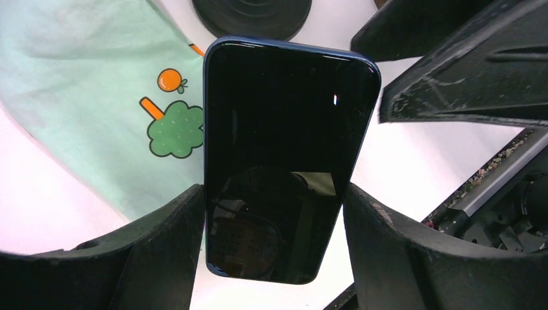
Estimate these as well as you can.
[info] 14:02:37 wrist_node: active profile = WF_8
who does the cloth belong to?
can't tell from the photo.
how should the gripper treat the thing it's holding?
grip it gently but firmly by the edges so the glossy surface doesn't slip or crack.
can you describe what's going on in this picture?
a shiny black phone is held up between dark gripper fingers above a white surface. behind it there's a pale green cloth with cartoon fruit and veggie-like prints, and part of a round black object at the top. some dark, metallic-looking parts show along the right side.
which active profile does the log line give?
the log line gives the active profile as WF_8.
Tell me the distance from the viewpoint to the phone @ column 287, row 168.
13.1 cm
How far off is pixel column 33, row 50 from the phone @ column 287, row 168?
20.8 cm
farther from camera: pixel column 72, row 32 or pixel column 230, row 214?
pixel column 72, row 32
